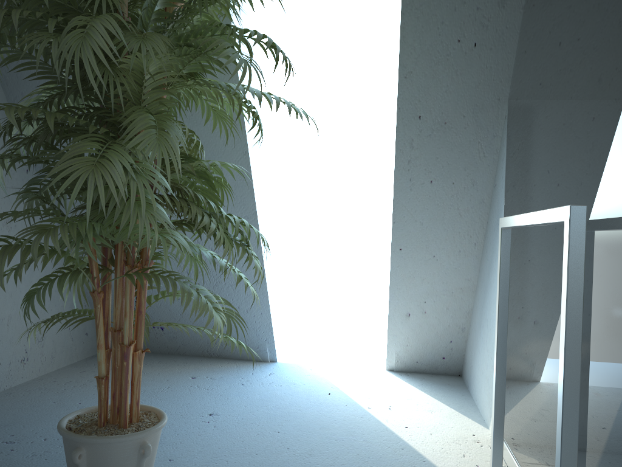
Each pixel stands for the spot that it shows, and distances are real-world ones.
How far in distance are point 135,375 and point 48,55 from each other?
2.84ft

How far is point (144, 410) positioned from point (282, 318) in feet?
6.12

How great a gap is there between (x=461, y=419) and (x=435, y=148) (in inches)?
47.4

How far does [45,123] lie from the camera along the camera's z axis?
4.60ft

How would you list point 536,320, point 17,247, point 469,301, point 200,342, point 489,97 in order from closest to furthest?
point 17,247 < point 536,320 < point 489,97 < point 469,301 < point 200,342

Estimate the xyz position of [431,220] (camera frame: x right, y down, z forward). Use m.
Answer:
(0.57, -0.06, 2.55)

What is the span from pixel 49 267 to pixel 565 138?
254 cm

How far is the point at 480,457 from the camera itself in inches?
77.8

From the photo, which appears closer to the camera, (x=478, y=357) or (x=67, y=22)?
(x=67, y=22)

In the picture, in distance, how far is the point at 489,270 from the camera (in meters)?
2.42

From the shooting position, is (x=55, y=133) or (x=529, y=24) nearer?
(x=55, y=133)

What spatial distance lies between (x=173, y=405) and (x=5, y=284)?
38.5 inches

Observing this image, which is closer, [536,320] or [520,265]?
[536,320]

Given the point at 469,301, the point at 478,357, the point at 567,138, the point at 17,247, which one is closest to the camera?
the point at 17,247

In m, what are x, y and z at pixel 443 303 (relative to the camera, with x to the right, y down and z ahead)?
(0.70, 0.37, 2.85)

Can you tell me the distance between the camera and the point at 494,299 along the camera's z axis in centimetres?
228

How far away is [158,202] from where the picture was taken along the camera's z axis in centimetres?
154

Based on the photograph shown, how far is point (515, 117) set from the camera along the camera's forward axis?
6.62ft

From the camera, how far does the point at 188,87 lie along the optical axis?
5.63 feet

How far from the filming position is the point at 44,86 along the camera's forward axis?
168cm

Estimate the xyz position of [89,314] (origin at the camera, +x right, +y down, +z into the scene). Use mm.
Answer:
(-634, 232, 1542)

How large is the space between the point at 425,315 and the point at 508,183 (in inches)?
41.5

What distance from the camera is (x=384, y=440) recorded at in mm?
2103
